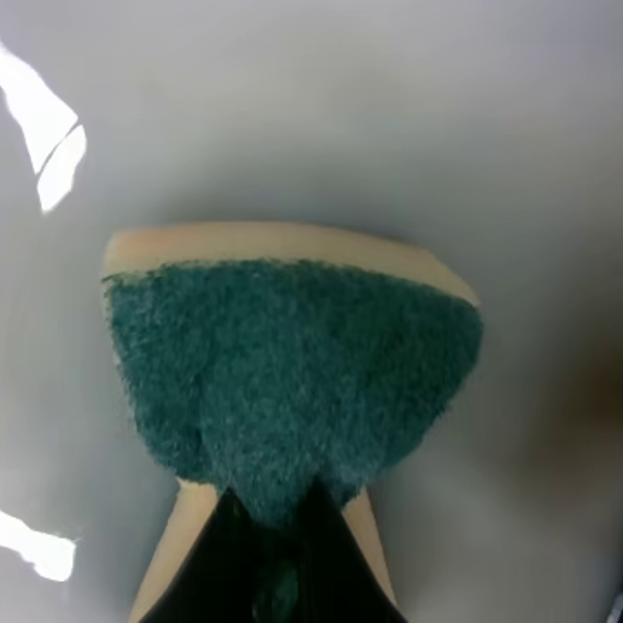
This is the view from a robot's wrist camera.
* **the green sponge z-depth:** 8.4 centimetres
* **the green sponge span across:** 3.6 centimetres
